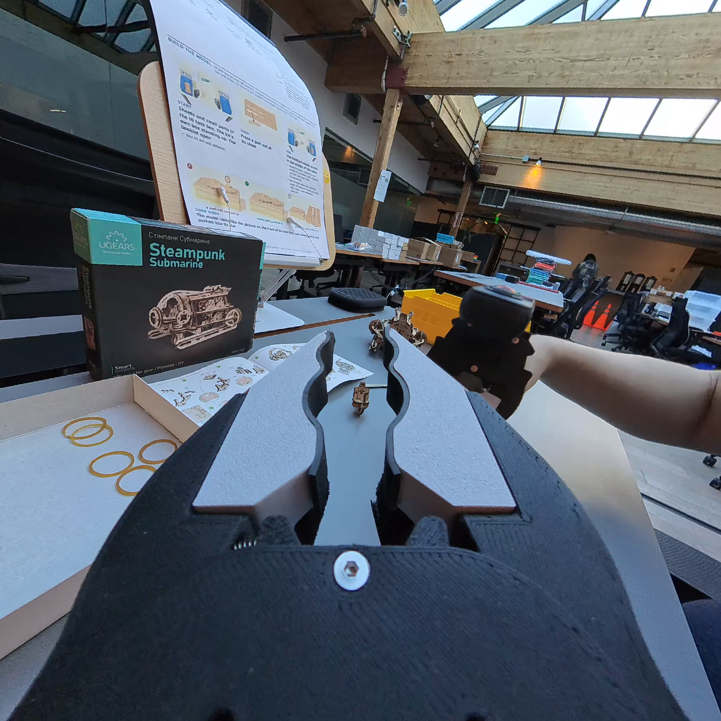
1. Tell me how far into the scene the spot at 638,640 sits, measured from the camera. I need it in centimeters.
4.6 centimeters
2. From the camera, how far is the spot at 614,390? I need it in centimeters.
32.5 centimeters
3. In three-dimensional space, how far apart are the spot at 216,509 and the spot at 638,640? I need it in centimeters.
7.6 centimeters
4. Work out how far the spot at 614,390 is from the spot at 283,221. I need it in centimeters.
53.0 centimeters
